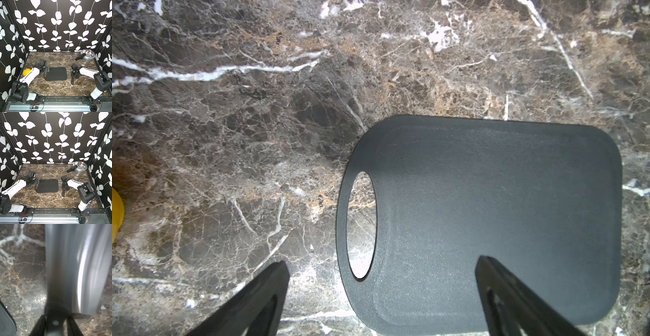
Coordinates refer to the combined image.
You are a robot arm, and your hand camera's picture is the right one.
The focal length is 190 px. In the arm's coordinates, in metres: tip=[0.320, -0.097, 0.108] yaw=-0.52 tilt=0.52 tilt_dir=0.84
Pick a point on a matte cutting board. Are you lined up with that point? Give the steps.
Matte cutting board: pixel (491, 218)
Where the gripper would land: (365, 220)
Offset right in the image ≈ 0.136 m
Offset up in the image ≈ -0.002 m
Image right, in the arm's axes = (cos(yaw), sin(yaw)) = (cos(-0.52), sin(-0.52)) = (0.868, -0.497)
Image up, in the arm's axes = (-sin(yaw), cos(yaw)) = (0.497, 0.868)
Move = offset right × image right + offset up × image up = 0.136 × (0.868, -0.497) + (-0.002) × (0.497, 0.868) = (0.117, -0.069) m
Target = tip + move = (0.320, -0.097) + (0.117, -0.069) = (0.437, -0.166) m
Distance to move = √(0.117² + (-0.069)²) = 0.136 m
Lined up (within 0.02 m)? 0.136 ≥ 0.02, so no
